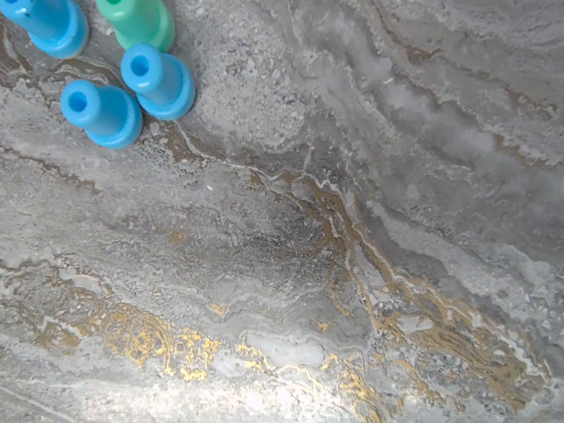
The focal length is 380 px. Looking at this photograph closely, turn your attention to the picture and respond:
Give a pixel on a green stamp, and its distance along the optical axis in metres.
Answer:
(134, 9), 0.153 metres

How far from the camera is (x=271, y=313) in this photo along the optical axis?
18.3 centimetres

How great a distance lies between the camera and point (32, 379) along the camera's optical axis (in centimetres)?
19.0

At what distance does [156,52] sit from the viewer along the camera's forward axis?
0.149m

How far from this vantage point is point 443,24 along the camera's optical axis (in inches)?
7.01

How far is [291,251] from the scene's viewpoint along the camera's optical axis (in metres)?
0.182

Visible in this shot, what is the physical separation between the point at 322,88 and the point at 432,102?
0.167 feet

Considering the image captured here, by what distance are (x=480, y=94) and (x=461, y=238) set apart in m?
0.061

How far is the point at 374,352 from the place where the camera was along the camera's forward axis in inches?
7.10

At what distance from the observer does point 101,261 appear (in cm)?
18.8

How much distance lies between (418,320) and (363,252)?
4.0 centimetres

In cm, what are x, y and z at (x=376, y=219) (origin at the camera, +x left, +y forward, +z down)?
(-4.4, 18.0, 0.4)

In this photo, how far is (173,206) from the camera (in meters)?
0.186

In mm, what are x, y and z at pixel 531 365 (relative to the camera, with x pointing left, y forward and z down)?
(-117, 176, 68)

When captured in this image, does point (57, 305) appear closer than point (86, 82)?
No

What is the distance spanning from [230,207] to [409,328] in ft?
0.335
